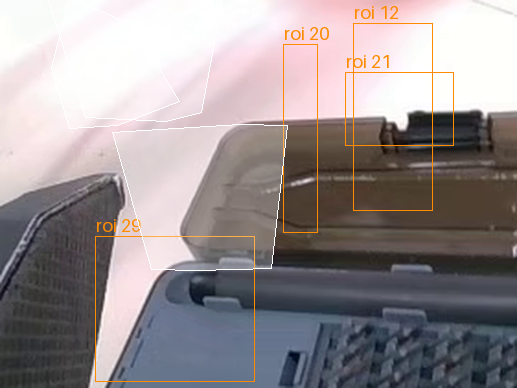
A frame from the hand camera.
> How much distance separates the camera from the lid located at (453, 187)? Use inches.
11.6 inches
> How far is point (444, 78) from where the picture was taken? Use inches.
14.1 inches
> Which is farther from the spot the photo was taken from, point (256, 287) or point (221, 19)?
point (221, 19)
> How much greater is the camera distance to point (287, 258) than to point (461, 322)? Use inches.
1.8 inches
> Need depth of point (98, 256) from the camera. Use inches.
3.7 inches
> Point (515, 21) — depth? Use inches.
14.8 inches
